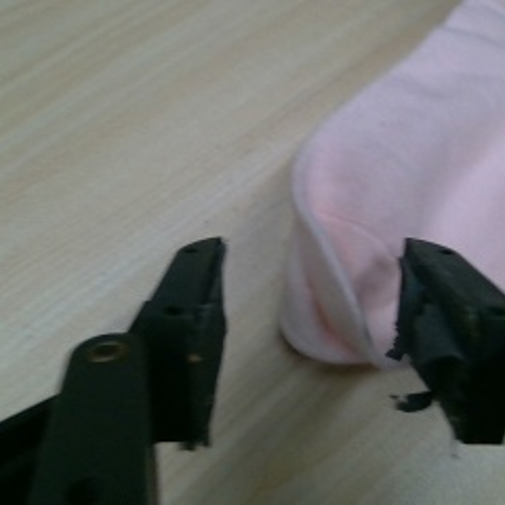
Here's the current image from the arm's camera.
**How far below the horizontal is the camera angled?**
66°.

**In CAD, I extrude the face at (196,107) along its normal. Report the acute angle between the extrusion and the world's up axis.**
0°.

